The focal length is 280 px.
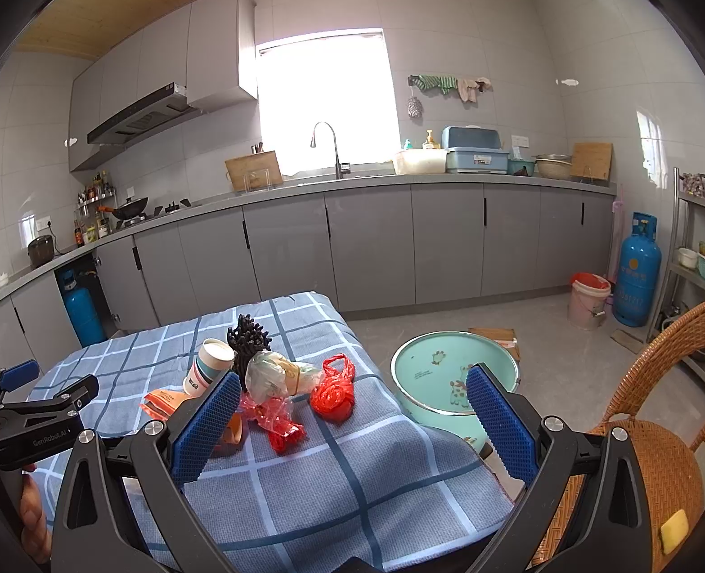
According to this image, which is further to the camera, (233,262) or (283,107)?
(283,107)

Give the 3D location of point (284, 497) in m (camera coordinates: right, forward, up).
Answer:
(-0.073, 0.230, -0.228)

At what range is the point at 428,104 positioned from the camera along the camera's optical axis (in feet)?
5.151

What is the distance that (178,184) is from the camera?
171.0cm

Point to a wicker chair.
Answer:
[647,445]

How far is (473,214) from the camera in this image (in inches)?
52.08

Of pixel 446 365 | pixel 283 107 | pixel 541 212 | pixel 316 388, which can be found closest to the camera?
pixel 316 388

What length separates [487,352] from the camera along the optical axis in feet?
1.537

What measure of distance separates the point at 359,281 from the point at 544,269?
1.175 metres

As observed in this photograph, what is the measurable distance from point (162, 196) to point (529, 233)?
2581 millimetres

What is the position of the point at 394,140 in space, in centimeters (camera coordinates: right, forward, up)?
(28.5, 167.5, 98.3)

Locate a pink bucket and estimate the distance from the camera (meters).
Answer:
(588, 299), 1.071 meters

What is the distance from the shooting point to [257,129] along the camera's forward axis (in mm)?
1613

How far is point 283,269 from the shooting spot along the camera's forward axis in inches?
55.92

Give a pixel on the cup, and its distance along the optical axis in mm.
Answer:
(210, 364), 342 mm

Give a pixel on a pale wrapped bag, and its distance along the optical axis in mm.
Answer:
(273, 373), 290 mm

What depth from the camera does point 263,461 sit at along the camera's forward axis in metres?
0.279

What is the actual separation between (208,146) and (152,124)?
1.918 ft

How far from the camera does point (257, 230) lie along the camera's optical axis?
133.8cm

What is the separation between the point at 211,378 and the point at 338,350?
233mm

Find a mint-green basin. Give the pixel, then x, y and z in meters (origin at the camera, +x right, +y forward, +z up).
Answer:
(444, 378), at (0.193, 0.537, -0.191)

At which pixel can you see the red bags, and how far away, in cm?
(332, 393), 32.5 cm

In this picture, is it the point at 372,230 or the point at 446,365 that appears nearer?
the point at 446,365
